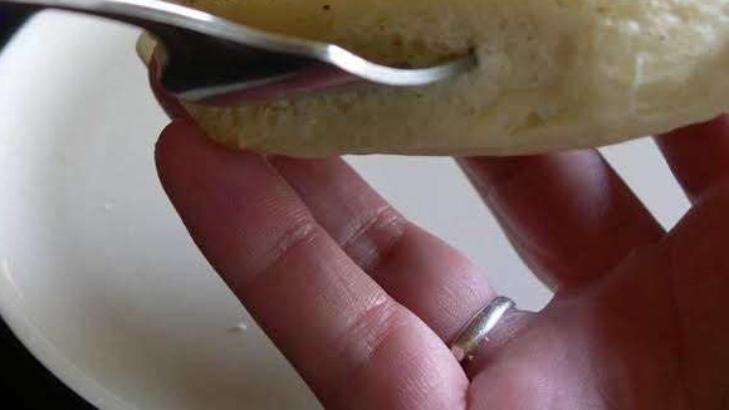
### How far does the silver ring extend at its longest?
Roughly 17mm

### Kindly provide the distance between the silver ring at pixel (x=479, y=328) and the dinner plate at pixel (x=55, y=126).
Roughly 121mm

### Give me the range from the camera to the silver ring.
Roughly 296mm

